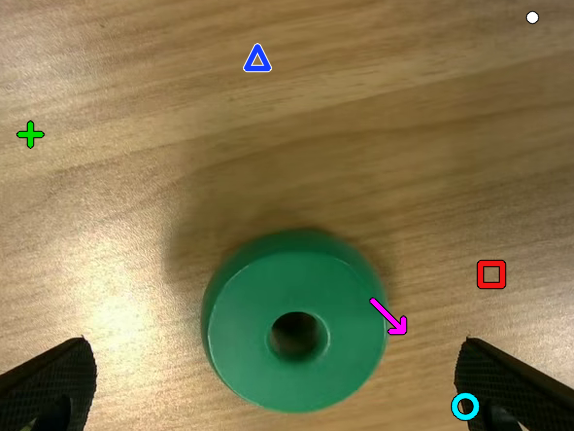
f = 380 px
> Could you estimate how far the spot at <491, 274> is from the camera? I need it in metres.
0.133
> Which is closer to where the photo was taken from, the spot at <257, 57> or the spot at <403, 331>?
spot at <257, 57>
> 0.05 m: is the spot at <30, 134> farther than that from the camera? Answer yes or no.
yes
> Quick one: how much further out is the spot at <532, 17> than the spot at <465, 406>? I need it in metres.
0.024
